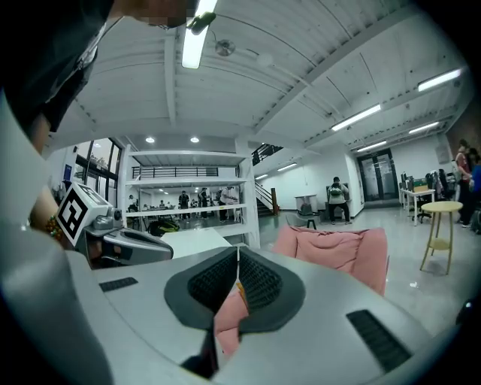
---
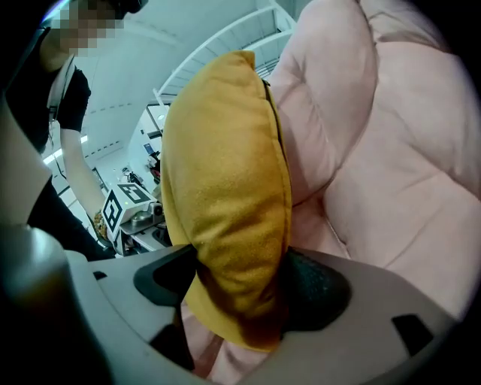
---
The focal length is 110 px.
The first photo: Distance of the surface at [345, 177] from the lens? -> 10.8 feet
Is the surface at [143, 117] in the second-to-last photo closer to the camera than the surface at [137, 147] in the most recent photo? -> yes
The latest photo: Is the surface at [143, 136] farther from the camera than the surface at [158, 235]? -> yes
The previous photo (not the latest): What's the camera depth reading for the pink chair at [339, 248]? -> 1.5 feet
